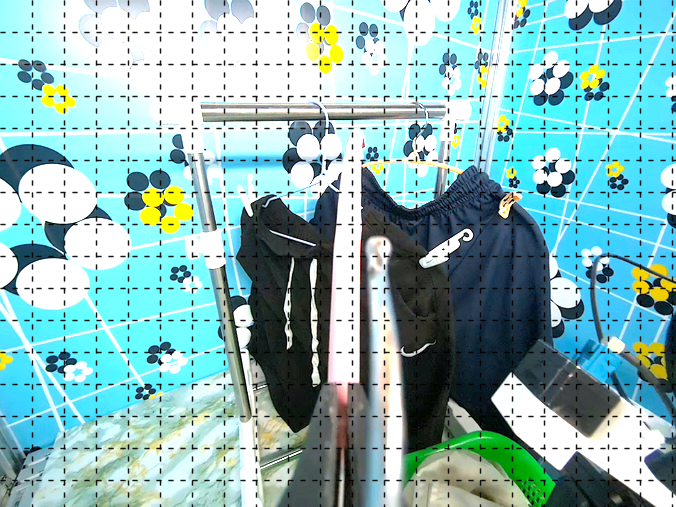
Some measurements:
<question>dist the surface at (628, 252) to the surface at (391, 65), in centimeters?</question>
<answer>66.5 cm</answer>
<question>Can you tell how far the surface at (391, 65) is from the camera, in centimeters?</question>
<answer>65.1 cm</answer>
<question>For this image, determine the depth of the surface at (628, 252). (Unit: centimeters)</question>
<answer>63.4 cm</answer>
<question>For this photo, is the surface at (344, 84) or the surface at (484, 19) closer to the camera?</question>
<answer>the surface at (344, 84)</answer>
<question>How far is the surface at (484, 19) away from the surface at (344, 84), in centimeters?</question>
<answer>44.9 cm</answer>
